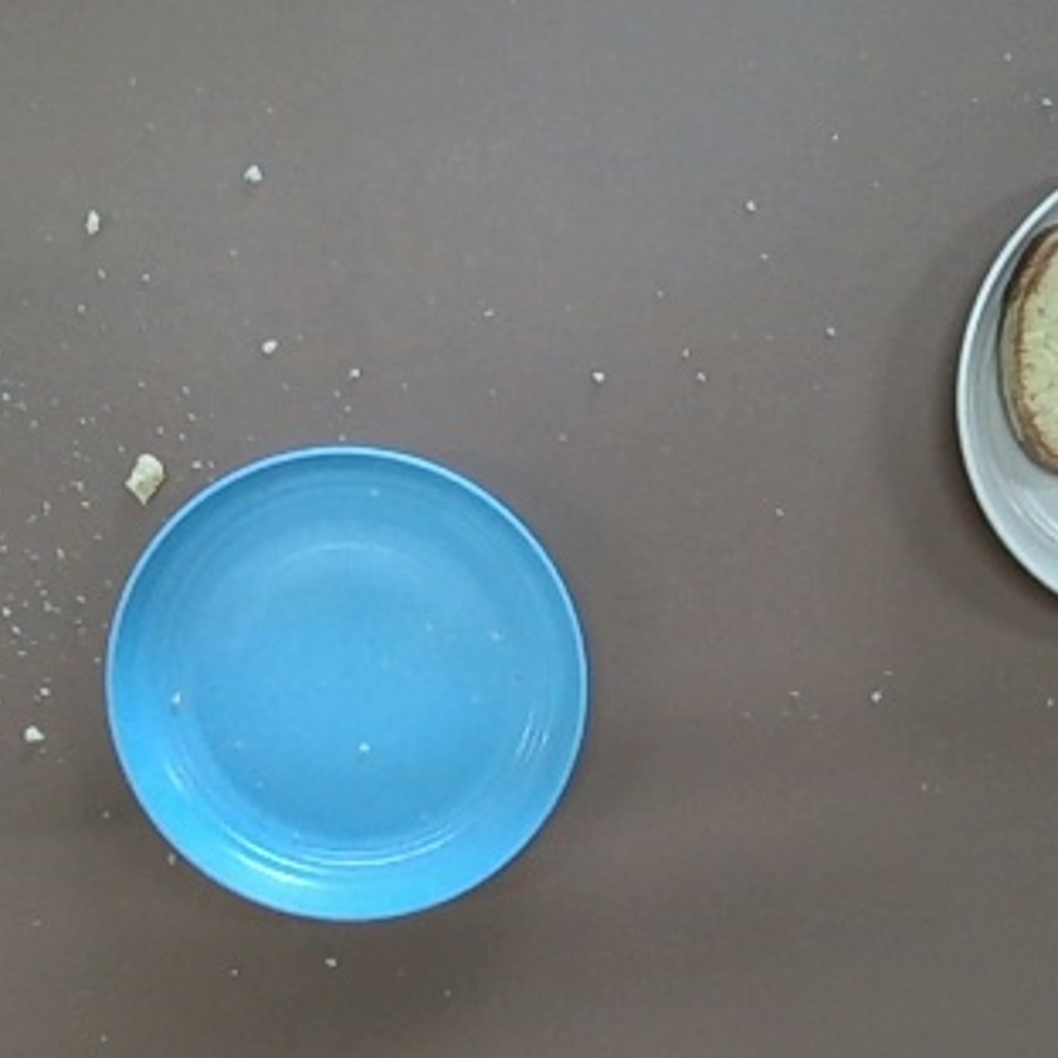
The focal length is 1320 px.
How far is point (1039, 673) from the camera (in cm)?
56.6
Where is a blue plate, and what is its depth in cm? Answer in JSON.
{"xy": [347, 645], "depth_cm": 55.8}
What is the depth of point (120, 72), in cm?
53.0
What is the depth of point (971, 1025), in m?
0.589
